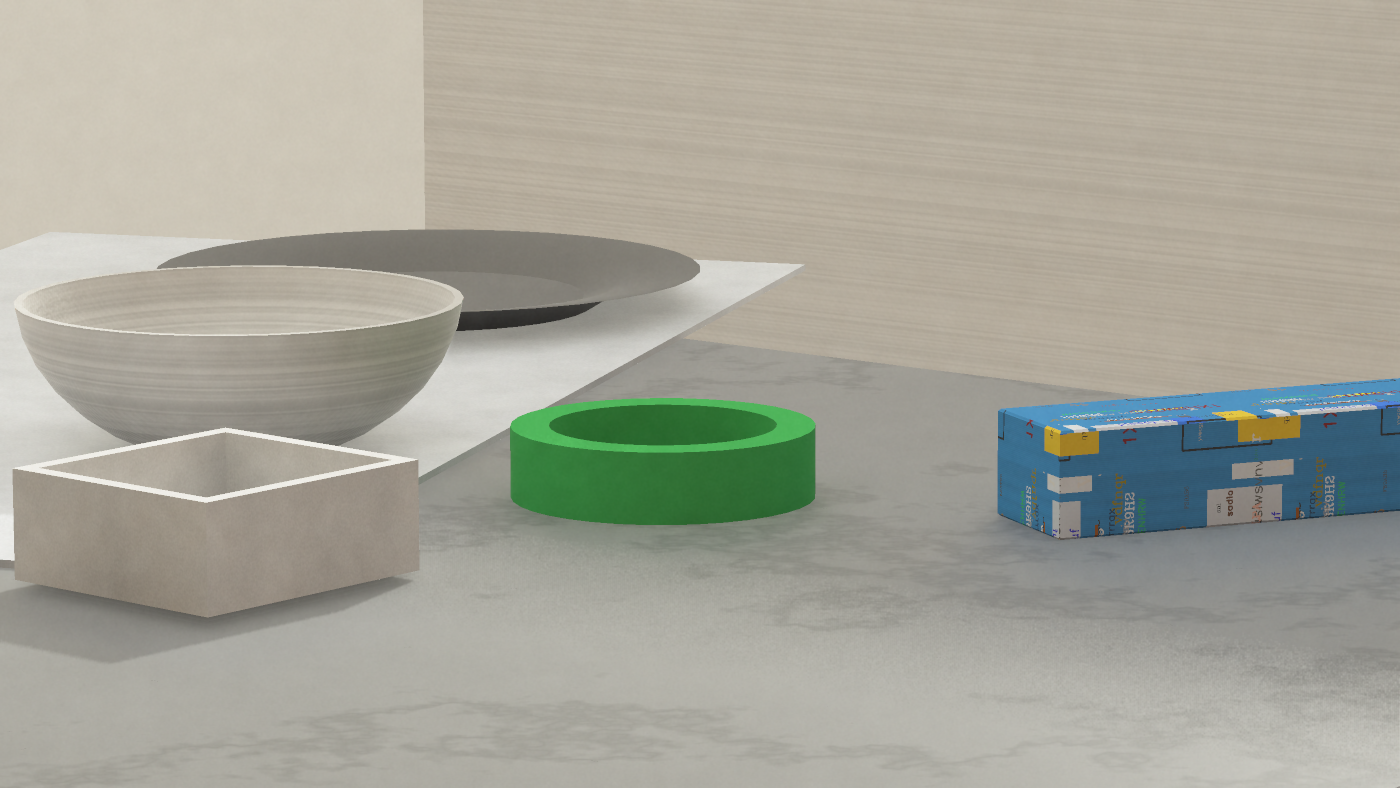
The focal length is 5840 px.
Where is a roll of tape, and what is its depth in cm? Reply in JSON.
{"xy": [662, 461], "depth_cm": 189.4}
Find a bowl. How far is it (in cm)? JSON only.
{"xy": [240, 369], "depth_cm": 194.9}
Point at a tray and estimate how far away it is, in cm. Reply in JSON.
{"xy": [222, 540], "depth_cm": 174.8}
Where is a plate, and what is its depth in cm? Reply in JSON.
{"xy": [479, 267], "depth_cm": 238.9}
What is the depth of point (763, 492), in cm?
190.9
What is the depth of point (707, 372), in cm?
218.6
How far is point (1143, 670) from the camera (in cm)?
168.6
